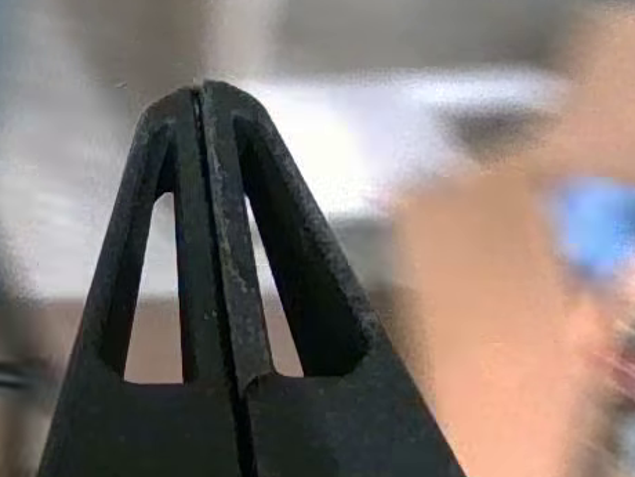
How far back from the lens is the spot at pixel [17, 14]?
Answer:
~1.016 meters
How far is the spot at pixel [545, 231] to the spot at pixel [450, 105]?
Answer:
~0.221 meters
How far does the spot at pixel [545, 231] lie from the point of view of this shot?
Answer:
~0.700 meters
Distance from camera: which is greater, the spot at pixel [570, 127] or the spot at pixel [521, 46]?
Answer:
the spot at pixel [521, 46]
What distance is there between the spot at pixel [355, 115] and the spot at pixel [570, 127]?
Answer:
~0.201 meters
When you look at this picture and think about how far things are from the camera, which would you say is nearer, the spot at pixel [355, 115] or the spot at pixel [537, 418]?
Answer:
the spot at pixel [537, 418]
